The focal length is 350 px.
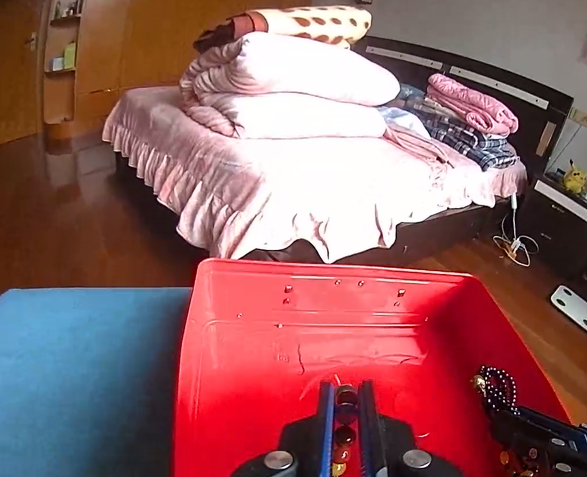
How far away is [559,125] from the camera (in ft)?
5.650

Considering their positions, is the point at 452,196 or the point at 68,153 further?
the point at 68,153

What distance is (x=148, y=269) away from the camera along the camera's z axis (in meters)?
1.236

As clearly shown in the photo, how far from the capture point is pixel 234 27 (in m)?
0.845

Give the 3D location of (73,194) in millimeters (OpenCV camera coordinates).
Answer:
(-1264, -303, 1725)

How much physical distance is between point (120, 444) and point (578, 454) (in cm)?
26.5

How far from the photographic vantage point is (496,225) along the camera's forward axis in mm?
1838

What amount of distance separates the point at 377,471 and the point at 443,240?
1.571 metres

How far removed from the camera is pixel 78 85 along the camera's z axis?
239.9 cm

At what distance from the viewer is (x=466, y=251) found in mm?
1632

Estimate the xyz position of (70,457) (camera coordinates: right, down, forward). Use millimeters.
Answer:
(-160, 135, 169)

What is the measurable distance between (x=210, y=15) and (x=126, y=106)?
1.747 m

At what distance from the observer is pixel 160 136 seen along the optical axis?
4.078 ft

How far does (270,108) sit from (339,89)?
251 millimetres

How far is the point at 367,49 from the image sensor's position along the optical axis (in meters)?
2.789

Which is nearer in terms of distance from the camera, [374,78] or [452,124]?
[374,78]

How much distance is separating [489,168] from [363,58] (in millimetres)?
828

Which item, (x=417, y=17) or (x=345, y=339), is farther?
(x=417, y=17)

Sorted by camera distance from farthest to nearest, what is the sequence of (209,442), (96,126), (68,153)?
(96,126) → (68,153) → (209,442)

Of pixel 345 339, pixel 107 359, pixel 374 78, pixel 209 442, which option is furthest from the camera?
pixel 374 78

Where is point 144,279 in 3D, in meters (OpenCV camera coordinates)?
(-0.537, 0.127, 1.181)

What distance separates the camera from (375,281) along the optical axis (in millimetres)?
294

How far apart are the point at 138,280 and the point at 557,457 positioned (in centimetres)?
127.3
